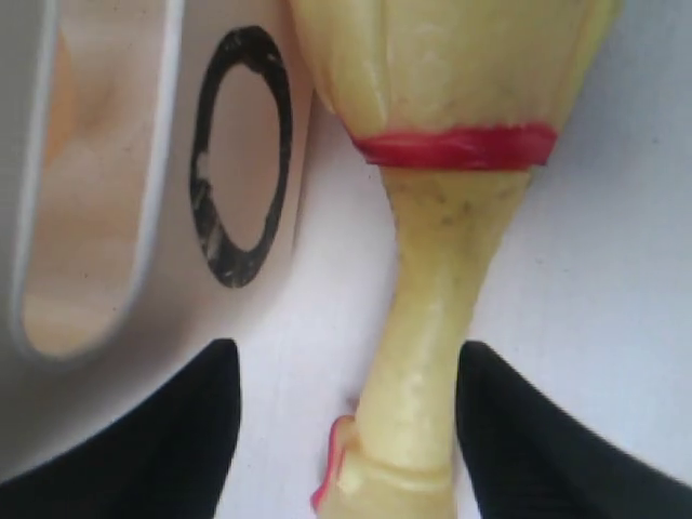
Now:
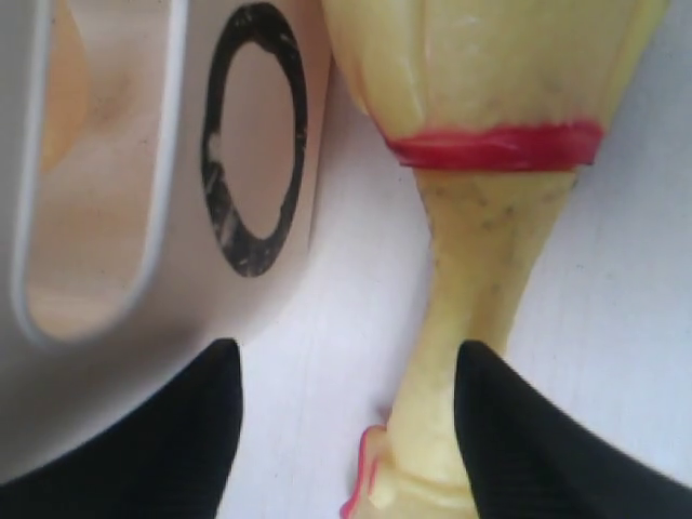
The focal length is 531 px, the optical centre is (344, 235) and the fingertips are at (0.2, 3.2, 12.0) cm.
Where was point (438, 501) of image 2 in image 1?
[401, 484]
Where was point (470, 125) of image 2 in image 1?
[430, 126]
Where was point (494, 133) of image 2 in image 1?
[452, 134]
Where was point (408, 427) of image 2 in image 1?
[374, 415]
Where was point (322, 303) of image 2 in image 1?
[302, 303]
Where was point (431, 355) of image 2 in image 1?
[395, 344]
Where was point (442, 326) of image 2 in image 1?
[405, 316]
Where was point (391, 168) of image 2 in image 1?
[361, 167]
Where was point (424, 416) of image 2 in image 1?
[388, 404]
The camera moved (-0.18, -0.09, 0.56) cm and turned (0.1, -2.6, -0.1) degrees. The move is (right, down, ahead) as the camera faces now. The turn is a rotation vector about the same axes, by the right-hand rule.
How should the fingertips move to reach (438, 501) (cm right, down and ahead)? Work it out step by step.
Match in image 1: (401, 484)
Lens distortion: small
Corrected for the turn = (401, 484) rotated by (-0.1, 2.6, 0.1) degrees = (425, 487)
Parallax in y = 487 - 501 = -14 px
Pixels from centre = 487 - 235 = 252 px
Depth = (focal length * move down - pixels from centre * move ahead) / parallax = (531 * (-0.09) - 252 * 0.56) / (-14) = (-47.79 - 141.12) / (-14) = -188.91 / (-14) = 13.5 cm
Right of the camera = (x - centre x) * depth / focal length = (438 - 344) * 13.5 / 531 = 2.4 cm
Down from the camera = (y - centre y) * depth / focal length = (501 - 235) * 13.5 / 531 = 6.8 cm
From the fingertips = (right, down, depth) - fingertips = (2.4, 6.8, 13.5) - (0.2, 3.2, 12.0) = (2.2, 3.6, 1.5) cm
Between the fingers? no
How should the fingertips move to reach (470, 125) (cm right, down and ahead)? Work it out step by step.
Match in image 1: (430, 126)
Lens distortion: small
Corrected for the turn = (430, 126) rotated by (-0.1, 2.6, 0.1) degrees = (455, 126)
Parallax in x = 455 - 470 = -15 px
Pixels from centre = 455 - 344 = 111 px
Depth = (focal length * move right - pixels from centre * move ahead) / parallax = (531 * (-0.18) - 111 * 0.56) / (-15) = (-95.58 - 62.16) / (-15) = -157.74 / (-15) = 10.5 cm
Right of the camera = (x - centre x) * depth / focal length = (470 - 344) * 10.5 / 531 = 2.5 cm
Down from the camera = (y - centre y) * depth / focal length = (125 - 235) * 10.5 / 531 = -2.2 cm
From the fingertips = (right, down, depth) - fingertips = (2.5, -2.2, 10.5) - (0.2, 3.2, 12.0) = (2.3, -5.4, -1.5) cm
Between the fingers? no
